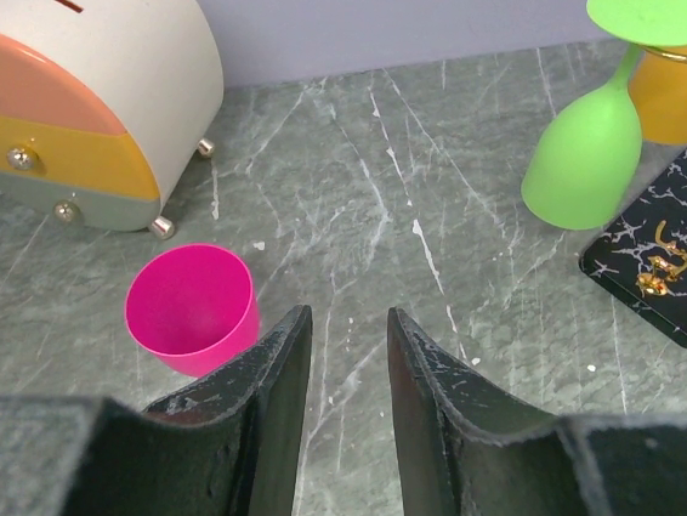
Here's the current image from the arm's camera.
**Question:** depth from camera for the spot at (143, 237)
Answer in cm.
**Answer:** 54.1 centimeters

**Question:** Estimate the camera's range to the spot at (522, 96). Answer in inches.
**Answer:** 25.9 inches

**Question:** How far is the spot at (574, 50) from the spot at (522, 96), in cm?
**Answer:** 14.6 centimeters

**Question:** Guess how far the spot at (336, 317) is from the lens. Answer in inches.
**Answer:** 19.1 inches

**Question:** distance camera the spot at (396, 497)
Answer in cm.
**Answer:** 39.9 centimeters

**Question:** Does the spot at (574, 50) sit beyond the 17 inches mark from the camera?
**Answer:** Yes

